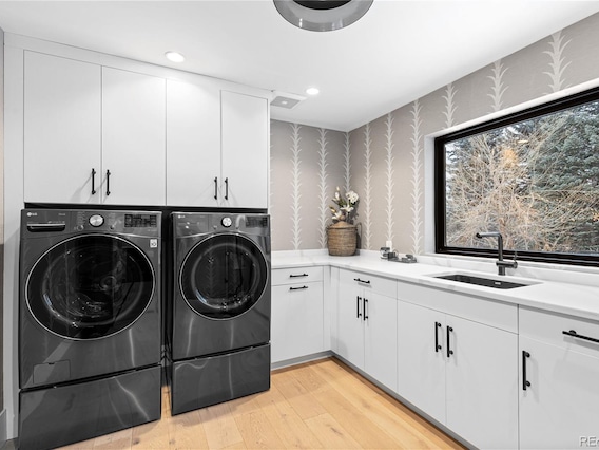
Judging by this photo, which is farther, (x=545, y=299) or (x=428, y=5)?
(x=428, y=5)

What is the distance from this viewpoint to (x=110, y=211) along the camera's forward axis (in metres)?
1.86

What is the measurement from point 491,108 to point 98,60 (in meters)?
2.59

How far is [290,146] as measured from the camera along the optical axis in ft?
11.1

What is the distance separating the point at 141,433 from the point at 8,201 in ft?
4.97

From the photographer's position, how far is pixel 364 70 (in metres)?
2.27

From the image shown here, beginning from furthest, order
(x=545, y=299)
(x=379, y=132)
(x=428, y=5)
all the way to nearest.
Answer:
(x=379, y=132), (x=428, y=5), (x=545, y=299)

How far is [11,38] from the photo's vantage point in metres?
1.87

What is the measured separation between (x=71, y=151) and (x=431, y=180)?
2.63 m

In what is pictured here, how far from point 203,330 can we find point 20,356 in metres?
0.91

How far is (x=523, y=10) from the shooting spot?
1.60 meters

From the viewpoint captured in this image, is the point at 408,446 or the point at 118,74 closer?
the point at 408,446

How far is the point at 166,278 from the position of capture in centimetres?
236

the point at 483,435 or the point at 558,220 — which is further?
the point at 558,220

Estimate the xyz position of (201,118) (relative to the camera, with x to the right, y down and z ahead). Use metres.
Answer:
(-0.71, -0.78, 2.37)

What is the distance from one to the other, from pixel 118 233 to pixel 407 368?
192 cm

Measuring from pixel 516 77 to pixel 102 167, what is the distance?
8.80 ft

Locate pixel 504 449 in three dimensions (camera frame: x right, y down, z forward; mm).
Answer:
(944, 1030, 1438)

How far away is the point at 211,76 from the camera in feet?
7.90

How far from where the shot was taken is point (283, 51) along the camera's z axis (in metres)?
2.05

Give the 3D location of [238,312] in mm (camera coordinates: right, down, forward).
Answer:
(-413, 598, 2213)

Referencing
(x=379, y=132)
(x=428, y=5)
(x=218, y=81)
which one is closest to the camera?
(x=428, y=5)

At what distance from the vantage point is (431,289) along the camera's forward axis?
1.82 metres
